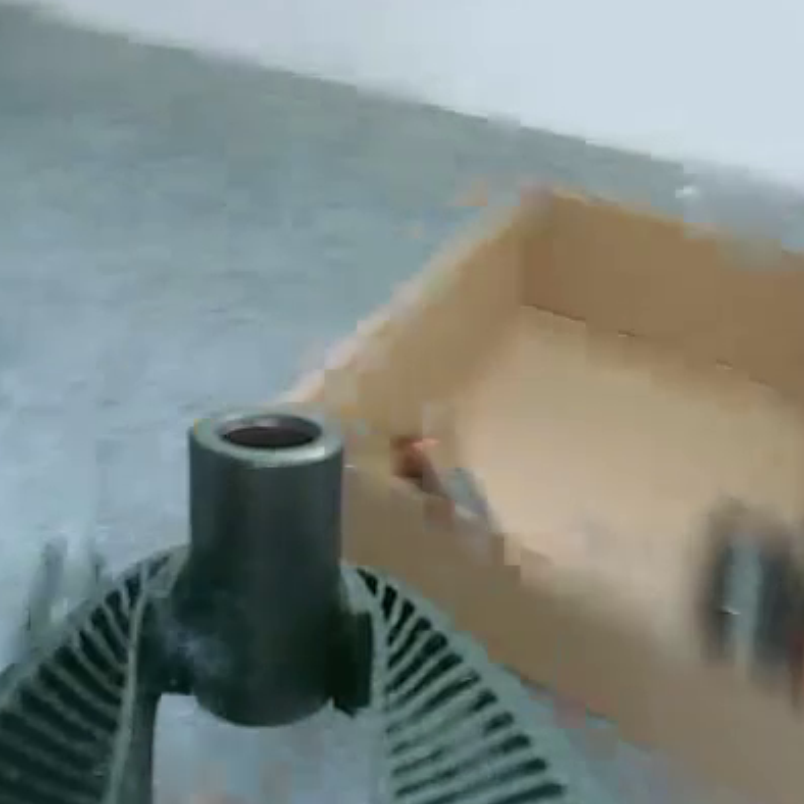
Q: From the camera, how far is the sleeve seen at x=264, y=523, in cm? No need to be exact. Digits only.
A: 10
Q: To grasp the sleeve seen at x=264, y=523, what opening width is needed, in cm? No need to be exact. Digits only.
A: 2
